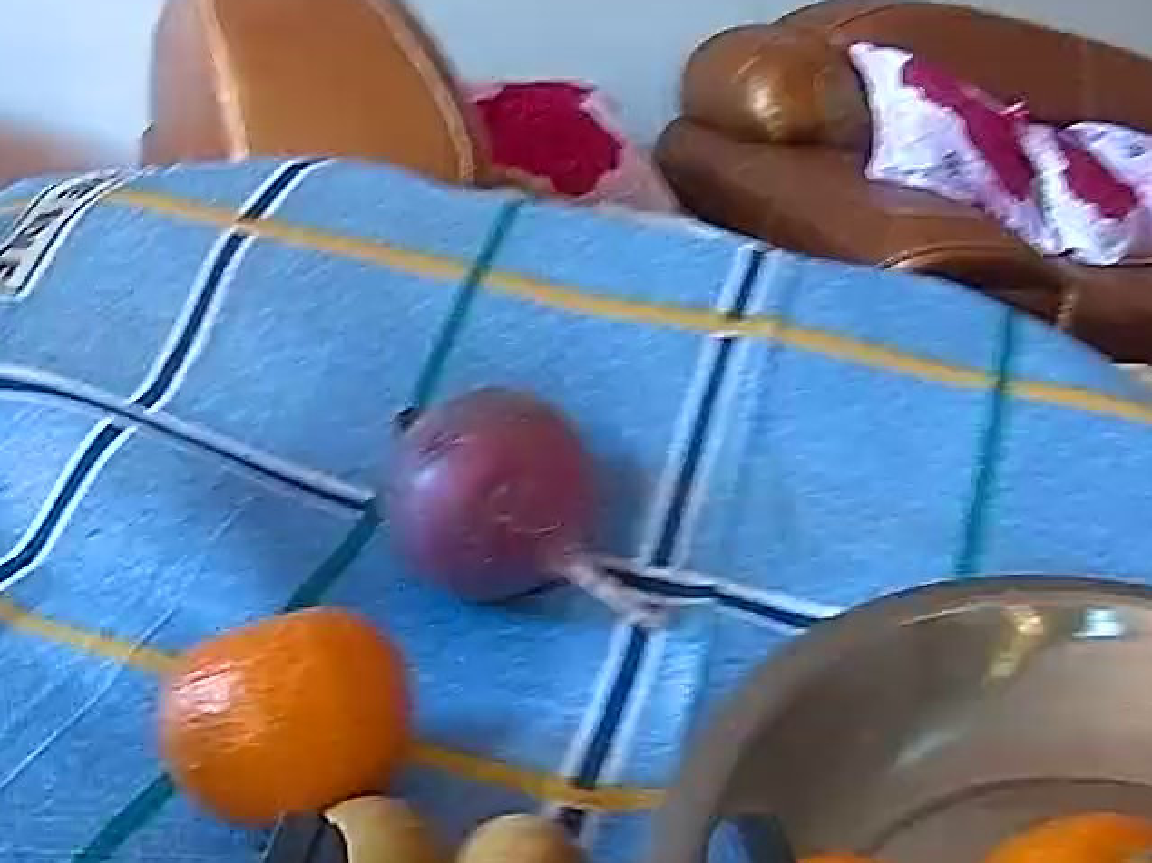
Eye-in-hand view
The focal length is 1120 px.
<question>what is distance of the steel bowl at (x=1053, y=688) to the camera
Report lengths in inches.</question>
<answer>approx. 9.3 in</answer>
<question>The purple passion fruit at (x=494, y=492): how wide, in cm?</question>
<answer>approx. 5.0 cm</answer>
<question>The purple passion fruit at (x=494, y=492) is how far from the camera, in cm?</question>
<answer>approx. 25.3 cm</answer>
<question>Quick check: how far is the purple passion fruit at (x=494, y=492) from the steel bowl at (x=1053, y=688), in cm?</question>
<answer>approx. 13.7 cm</answer>
